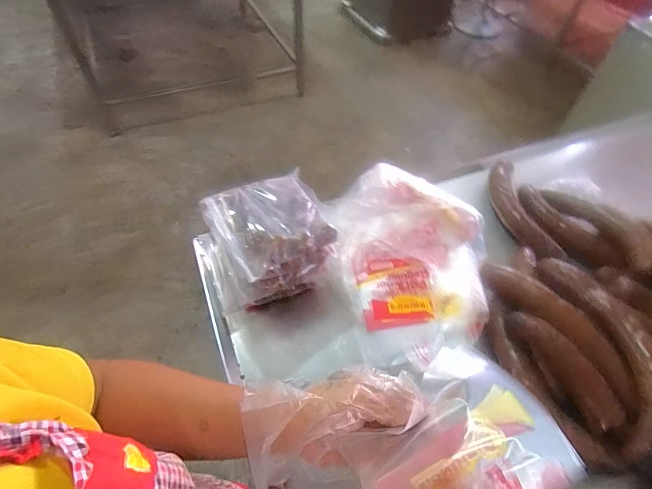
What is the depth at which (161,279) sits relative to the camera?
59.66 inches

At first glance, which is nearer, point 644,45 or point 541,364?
point 541,364

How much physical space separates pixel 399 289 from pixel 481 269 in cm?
12.6

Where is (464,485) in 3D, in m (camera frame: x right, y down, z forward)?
(0.103, 0.179, 0.277)

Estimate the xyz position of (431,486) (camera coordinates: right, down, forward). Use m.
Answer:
(0.081, 0.186, 0.289)

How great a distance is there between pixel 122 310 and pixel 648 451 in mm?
1543

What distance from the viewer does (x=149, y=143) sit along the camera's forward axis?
80.63 inches

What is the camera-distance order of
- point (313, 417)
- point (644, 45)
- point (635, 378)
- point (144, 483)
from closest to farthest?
point (144, 483) → point (313, 417) → point (635, 378) → point (644, 45)

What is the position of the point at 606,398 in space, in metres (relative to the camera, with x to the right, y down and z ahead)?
(0.317, 0.174, 0.416)

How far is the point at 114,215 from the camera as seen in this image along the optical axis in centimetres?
179.1

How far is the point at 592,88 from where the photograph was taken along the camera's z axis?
65.49 inches

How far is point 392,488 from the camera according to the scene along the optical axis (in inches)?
11.55

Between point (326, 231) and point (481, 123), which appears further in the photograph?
point (481, 123)

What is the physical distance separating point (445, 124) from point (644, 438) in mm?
2112

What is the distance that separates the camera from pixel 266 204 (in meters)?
0.499

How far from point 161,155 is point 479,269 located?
192.4 cm

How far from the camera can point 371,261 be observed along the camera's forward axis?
590mm

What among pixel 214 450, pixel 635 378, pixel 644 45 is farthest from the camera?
pixel 644 45

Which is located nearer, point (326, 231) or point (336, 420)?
point (336, 420)

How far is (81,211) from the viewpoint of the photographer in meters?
1.778

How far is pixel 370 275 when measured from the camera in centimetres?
57.9

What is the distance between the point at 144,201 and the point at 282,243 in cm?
160.7

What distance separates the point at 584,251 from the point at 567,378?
0.840 feet
